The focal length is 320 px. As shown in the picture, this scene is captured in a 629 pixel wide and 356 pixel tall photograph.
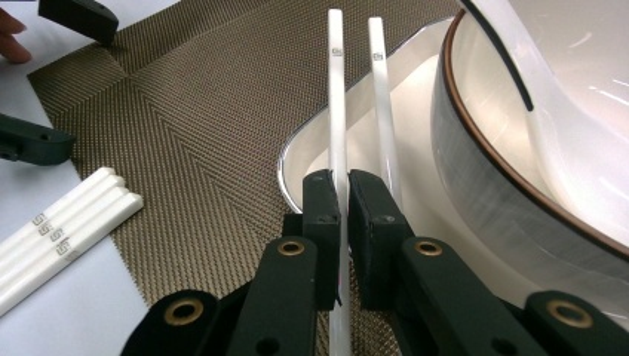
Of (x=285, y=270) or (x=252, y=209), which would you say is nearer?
(x=285, y=270)

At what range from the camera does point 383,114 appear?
122 mm

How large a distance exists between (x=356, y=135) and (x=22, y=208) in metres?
0.163

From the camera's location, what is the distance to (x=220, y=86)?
18.6 cm

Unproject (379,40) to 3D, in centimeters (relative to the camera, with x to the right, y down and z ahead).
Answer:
(3.2, -6.6, 15.6)

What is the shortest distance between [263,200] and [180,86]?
96 millimetres

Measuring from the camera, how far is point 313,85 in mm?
181

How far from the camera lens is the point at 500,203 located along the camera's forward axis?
73mm

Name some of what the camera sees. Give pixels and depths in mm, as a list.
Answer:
- white bowl (521,184): 65 mm
- white chopstick (337,125): 114 mm
- small white dish (422,97): 167 mm
- white curved utensil (511,51): 97 mm

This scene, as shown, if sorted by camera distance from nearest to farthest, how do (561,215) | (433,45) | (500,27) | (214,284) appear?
(561,215), (500,27), (214,284), (433,45)

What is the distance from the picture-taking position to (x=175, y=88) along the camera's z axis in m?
0.188

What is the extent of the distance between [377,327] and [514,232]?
60 millimetres

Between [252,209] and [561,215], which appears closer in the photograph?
[561,215]

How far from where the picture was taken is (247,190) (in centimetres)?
14.8

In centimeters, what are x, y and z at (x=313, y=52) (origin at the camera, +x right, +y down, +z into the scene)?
(0.0, -7.6, 19.6)

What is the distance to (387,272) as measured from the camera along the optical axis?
0.073 metres

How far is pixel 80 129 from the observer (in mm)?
178

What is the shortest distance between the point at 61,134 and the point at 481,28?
0.182 metres
